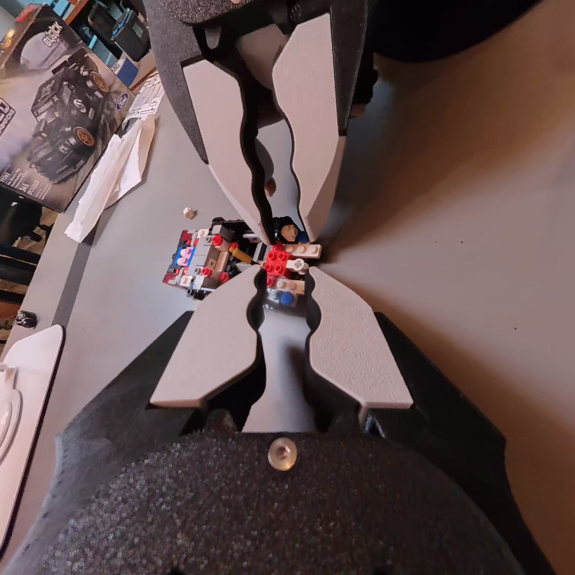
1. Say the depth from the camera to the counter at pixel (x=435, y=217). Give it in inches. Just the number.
5.1
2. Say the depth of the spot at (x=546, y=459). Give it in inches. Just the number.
3.4
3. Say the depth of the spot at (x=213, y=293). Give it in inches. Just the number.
4.0
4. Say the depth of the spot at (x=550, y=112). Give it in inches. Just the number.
4.7
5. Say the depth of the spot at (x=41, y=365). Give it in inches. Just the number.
11.4
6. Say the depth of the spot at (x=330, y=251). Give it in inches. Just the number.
6.1
